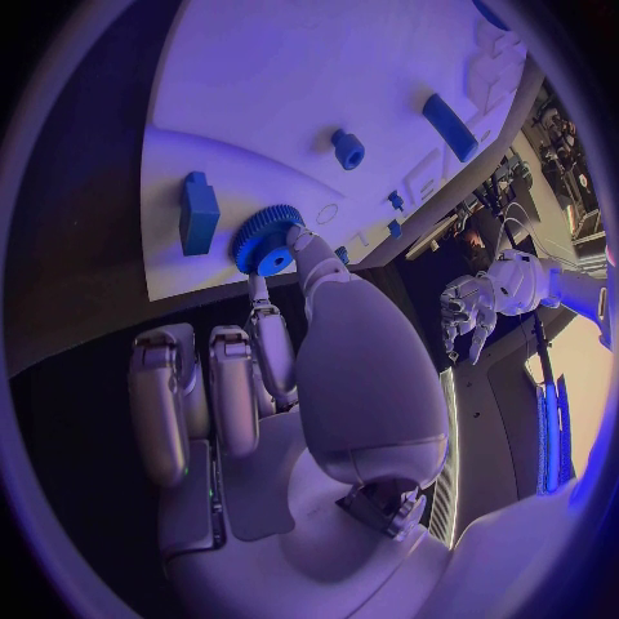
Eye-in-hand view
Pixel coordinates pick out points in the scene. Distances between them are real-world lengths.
1. What distance separates point (328, 170) from point (154, 293)? No need to be exact.
144 mm
2. What's the spatial distance between point (366, 200) and point (333, 159)? No need to be exact.
98 mm
3. How far is point (183, 217) from point (342, 146)? No need to be exact.
77 mm
4. Which one is deeper in the image, point (217, 216) or point (154, 293)?
point (154, 293)
5. Need depth of point (328, 170) from the camera. No need to be exact.
93 mm
